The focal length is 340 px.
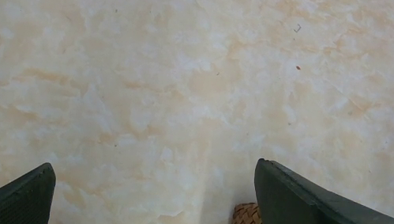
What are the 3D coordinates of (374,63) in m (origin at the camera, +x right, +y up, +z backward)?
(0.266, 0.072, -0.548)

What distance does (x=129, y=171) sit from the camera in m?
0.373

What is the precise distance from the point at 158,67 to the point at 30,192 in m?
0.327

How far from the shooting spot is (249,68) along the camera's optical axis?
47.1 cm

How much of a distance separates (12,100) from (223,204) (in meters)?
0.265

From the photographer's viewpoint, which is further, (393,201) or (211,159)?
(393,201)

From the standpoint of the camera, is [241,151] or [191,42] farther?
[191,42]

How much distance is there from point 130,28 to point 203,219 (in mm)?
250

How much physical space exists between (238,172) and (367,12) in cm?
36.0

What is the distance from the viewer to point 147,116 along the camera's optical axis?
0.401 metres

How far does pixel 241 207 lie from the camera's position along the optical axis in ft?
1.254

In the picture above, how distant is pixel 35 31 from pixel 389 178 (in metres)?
0.498

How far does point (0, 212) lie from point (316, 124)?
444mm

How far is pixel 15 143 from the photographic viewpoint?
13.47 inches

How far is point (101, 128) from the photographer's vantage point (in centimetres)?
37.8

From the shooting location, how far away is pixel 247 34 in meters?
0.488

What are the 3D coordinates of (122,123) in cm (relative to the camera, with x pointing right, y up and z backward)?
(-8.6, -1.4, -38.8)

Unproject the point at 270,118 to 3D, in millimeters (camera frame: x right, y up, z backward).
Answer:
(94, -9, -456)

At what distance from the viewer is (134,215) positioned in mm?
360

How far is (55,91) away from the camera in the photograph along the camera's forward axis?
37.4cm

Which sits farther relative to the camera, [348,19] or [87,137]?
[348,19]

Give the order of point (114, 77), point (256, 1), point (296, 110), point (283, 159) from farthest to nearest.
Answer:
point (256, 1) > point (296, 110) > point (283, 159) > point (114, 77)

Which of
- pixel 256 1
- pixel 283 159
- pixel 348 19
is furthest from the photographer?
pixel 348 19
